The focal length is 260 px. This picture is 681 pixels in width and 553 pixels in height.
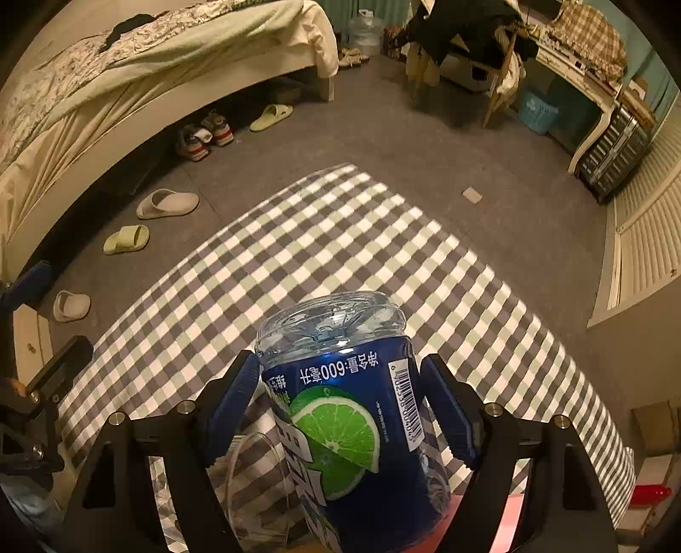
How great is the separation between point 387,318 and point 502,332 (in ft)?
0.35

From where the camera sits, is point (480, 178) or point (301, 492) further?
point (480, 178)

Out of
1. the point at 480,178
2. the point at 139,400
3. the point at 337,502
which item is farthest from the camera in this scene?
the point at 480,178

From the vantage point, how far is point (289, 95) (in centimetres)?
109.9

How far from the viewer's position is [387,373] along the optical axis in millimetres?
84

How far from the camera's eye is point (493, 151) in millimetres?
1084

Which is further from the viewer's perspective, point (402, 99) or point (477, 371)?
point (402, 99)

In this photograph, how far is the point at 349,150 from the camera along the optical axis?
968 millimetres

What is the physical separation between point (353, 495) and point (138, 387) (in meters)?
0.15

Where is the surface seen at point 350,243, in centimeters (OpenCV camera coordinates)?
(0.7, -2.8, 17.4)

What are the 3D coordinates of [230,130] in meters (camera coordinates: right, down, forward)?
(-0.518, -0.739, 1.015)

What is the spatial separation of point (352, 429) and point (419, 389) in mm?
34

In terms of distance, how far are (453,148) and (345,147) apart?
0.53m

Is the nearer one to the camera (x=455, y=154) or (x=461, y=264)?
(x=461, y=264)

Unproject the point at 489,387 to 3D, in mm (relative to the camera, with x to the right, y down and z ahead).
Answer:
(93, 63, 135)

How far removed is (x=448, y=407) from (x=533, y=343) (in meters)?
0.12

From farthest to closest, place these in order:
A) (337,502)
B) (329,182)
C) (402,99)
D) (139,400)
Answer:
(402,99) → (329,182) → (139,400) → (337,502)

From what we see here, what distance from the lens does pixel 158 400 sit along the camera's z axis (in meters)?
0.12

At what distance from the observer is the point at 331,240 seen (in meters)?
0.17

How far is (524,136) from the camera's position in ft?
4.01

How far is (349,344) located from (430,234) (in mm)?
125

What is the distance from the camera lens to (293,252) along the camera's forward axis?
0.17 meters

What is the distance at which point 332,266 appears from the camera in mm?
166
